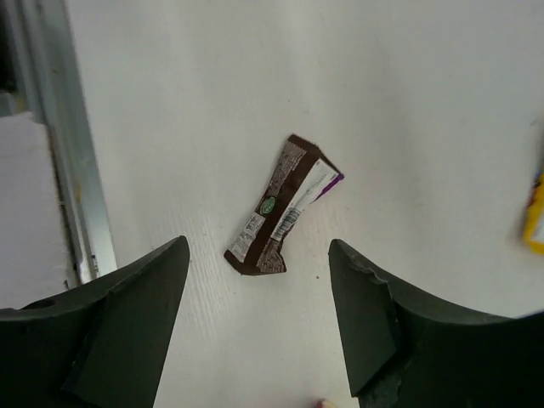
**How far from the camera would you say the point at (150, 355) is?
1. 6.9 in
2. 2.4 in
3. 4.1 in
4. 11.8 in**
3

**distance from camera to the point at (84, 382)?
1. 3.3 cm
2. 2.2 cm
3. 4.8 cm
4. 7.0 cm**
4

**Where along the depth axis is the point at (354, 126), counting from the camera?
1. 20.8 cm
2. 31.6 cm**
2

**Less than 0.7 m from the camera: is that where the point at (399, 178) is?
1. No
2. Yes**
2

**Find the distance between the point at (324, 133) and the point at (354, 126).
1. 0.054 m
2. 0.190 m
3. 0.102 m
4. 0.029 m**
4

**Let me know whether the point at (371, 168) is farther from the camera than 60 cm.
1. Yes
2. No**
2

